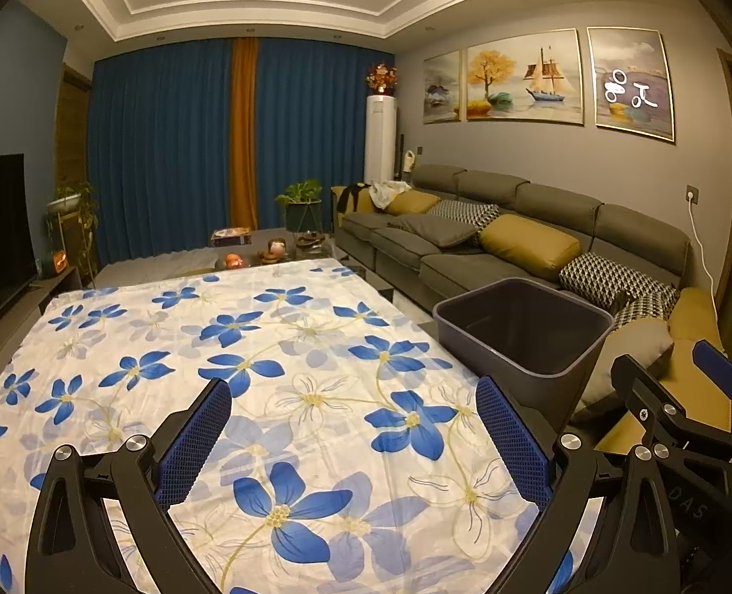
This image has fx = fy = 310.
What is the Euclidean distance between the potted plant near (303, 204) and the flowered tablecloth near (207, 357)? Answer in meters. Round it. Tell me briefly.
1.2 metres
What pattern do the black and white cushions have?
They have a small, repeating geometric pattern.
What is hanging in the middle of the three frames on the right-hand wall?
A picture of a sailing boat and tree
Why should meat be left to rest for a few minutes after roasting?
Resting helps the meat hold on to its juices when it is cut.
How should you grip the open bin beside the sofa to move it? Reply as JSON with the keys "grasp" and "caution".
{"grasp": "pinch one wall at the rim, with one finger inside and one outside", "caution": "lift slowly and keep it upright in case there is something inside"}
